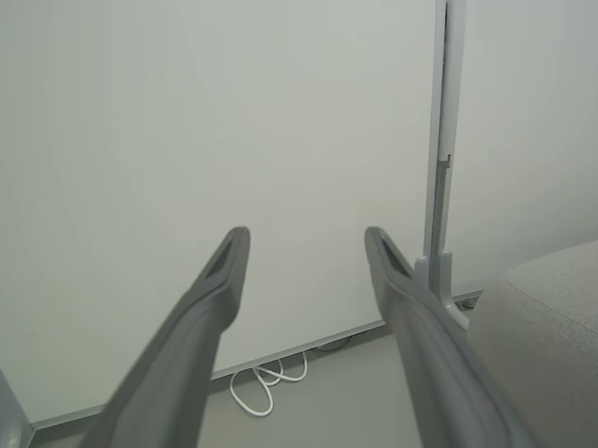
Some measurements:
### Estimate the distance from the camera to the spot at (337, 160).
roughly 0.645m

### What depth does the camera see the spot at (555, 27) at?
roughly 0.691m

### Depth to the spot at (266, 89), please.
roughly 0.561m

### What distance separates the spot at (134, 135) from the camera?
roughly 0.524m

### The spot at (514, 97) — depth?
roughly 0.725m

